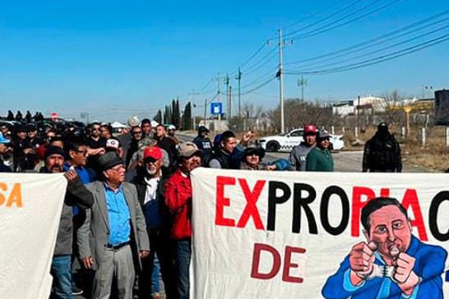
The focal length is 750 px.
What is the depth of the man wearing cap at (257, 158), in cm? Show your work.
Opposite edges: (240, 167), (273, 167)
True span: about 32.8 cm
Apparent span = 273 - 240 = 33 px
Distance = focal length * true span / apparent span = 750 * 32.8 / 33 = 745.5 cm
